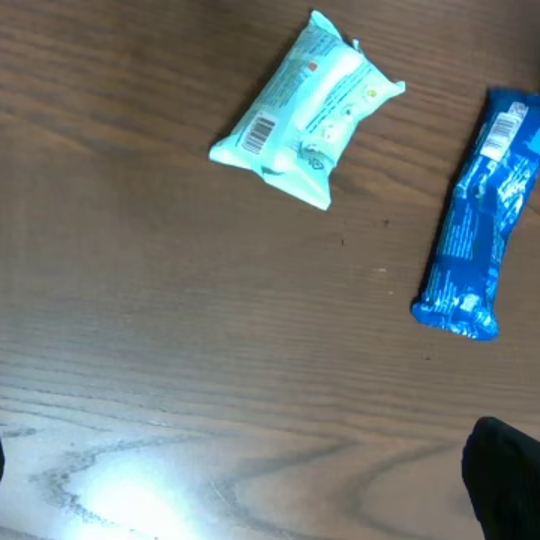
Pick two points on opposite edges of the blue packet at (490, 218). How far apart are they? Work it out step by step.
Actual size ~ 18.6 cm
Edges: (452, 330), (534, 95)
Apparent size = sqrt((534 - 452)**2 + (330 - 95)**2) = 249 px
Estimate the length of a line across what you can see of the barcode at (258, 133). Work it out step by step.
Actual size ~ 2.3 cm
Edges: (250, 150), (266, 118)
Apparent size = sqrt((266 - 250)**2 + (150 - 118)**2) = 36 px
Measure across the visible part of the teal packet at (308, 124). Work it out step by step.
Actual size ~ 10.5 cm
Edges: (267, 181), (362, 52)
Apparent size = sqrt((362 - 267)**2 + (181 - 52)**2) = 160 px
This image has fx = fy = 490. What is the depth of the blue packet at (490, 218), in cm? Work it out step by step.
Distance from the camera = focal length * actual size / apparent size = 490 * 18.6 / 249 = 36.6 cm
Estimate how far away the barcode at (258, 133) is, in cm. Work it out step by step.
Distance from the camera = focal length * actual size / apparent size = 490 * 2.3 / 36 = 31.3 cm
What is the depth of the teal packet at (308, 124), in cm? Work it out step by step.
Distance from the camera = focal length * actual size / apparent size = 490 * 10.5 / 160 = 32.2 cm
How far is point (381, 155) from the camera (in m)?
0.361
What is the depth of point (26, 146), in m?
0.309
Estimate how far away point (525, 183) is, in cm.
35.4
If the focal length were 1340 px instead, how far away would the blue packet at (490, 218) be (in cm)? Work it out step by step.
Distance from the camera = focal length * actual size / apparent size = 1340 * 18.6 / 249 = 100.1 cm
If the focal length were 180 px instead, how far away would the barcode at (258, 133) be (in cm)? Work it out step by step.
Distance from the camera = focal length * actual size / apparent size = 180 * 2.3 / 36 = 11.5 cm
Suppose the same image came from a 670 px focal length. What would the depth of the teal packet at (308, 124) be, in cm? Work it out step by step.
Distance from the camera = focal length * actual size / apparent size = 670 * 10.5 / 160 = 44.0 cm
